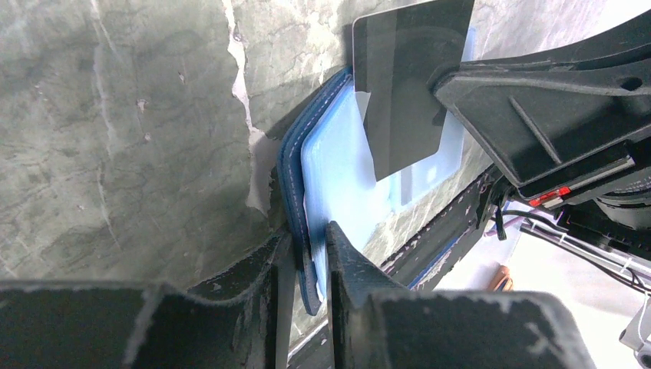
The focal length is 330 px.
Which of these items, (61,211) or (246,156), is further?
(246,156)

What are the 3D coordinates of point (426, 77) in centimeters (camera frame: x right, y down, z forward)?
(4.9, -5.3, 15.9)

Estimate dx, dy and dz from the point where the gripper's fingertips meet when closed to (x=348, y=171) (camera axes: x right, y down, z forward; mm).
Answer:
(17, -24, 6)

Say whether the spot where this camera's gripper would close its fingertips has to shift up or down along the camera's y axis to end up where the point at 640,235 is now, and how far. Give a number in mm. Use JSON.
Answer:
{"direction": "down", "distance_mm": 20}

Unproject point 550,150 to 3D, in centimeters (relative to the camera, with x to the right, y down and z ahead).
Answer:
(11.7, -1.9, 16.9)

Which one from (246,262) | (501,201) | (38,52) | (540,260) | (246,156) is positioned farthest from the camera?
(540,260)

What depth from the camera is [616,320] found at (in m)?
0.775

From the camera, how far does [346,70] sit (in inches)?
5.47

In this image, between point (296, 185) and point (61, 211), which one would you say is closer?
point (61, 211)

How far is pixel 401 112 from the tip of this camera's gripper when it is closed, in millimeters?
71

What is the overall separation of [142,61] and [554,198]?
20.0 centimetres

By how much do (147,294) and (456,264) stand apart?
1.405ft

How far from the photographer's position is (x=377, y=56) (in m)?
0.140

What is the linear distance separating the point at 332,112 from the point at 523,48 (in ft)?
0.832

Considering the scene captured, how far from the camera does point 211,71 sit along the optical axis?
0.325 feet

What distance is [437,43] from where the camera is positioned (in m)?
0.153

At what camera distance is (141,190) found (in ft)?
0.322

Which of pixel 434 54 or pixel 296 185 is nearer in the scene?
pixel 296 185

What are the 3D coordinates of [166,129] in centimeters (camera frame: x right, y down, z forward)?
(-4.6, -1.7, 9.6)

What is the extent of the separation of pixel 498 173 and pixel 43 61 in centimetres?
39.7

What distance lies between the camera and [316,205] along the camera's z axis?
0.132 m

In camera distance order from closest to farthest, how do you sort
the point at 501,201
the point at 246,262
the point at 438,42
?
the point at 246,262, the point at 438,42, the point at 501,201

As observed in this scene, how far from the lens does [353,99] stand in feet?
0.463

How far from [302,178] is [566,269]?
1.003m

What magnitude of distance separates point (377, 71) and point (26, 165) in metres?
0.123

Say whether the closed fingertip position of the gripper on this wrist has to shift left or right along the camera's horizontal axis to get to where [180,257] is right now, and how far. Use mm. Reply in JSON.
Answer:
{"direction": "left", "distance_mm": 45}

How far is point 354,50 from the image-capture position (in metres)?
0.133
